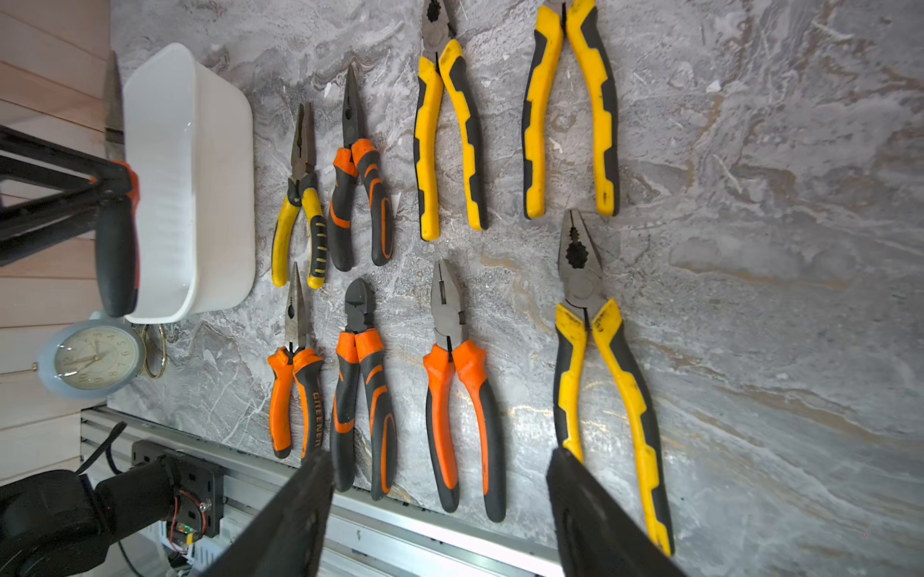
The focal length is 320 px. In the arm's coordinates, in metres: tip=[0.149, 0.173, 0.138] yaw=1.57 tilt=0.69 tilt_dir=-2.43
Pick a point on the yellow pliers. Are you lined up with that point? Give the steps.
Yellow pliers: pixel (585, 309)
Where the gripper would land if lowered vertically: (542, 376)
Gap right in the image ~ 0.027 m
Gap up in the image ~ 0.041 m
Image right, in the arm's axes = (cos(yaw), sin(yaw)) = (cos(1.57), sin(1.57)) = (0.001, 1.000)
Image up, in the arm's axes = (-sin(yaw), cos(yaw)) = (-1.000, 0.001)
Move = gap right * image right + gap up * image up = 0.027 * (0.001, 1.000) + 0.041 * (-1.000, 0.001) = (-0.041, 0.027) m
Target = tip + move = (0.149, 0.173) + (-0.041, 0.027) = (0.108, 0.200) m
Distance to move = sqrt((-0.041)**2 + 0.027**2) = 0.049 m
Lined up (within 0.02 m)? 0.049 >= 0.02, so no
